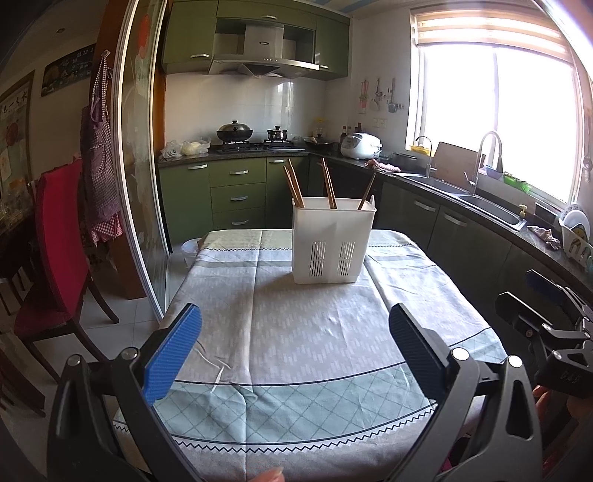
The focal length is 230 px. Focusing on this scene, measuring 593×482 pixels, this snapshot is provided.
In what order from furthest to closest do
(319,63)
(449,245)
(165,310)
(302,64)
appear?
(319,63) > (302,64) > (165,310) > (449,245)

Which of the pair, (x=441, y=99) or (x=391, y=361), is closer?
(x=391, y=361)

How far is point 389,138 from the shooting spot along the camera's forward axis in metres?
1.693

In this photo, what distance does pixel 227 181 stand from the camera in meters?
1.717

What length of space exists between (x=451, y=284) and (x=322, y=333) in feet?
1.144

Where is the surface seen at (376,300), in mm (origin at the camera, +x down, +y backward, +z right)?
(108, -403, 154)

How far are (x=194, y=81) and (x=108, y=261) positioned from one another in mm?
1852

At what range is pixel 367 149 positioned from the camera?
158.8cm

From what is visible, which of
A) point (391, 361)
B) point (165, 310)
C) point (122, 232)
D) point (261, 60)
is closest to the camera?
point (391, 361)

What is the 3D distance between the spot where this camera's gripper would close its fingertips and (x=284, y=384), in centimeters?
19.3

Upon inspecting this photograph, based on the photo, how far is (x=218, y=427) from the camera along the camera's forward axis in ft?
0.616

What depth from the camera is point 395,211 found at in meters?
1.176

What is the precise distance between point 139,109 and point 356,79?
1.955 meters

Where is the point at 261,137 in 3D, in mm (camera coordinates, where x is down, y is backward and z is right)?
(-1087, -2153, -343)

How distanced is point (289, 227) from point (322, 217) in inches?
71.71

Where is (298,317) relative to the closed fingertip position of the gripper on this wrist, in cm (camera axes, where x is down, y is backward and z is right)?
(8.8, -23.3, 0.6)

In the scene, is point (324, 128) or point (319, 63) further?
point (324, 128)

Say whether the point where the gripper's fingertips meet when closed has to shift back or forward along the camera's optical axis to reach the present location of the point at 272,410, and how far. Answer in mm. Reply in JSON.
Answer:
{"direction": "forward", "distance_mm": 87}

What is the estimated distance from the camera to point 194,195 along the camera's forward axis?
164.6 cm

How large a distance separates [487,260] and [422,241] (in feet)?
1.255

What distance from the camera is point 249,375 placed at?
261 mm

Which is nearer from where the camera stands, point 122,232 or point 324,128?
point 122,232

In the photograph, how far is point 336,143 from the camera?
6.642 feet

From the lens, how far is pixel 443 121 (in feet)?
4.226

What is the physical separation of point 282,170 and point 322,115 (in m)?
1.042

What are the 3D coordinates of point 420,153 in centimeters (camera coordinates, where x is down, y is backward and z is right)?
(-69.2, -147.5, 96.7)

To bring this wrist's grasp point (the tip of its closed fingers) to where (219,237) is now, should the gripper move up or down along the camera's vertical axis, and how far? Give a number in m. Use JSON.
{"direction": "up", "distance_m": 0.051}
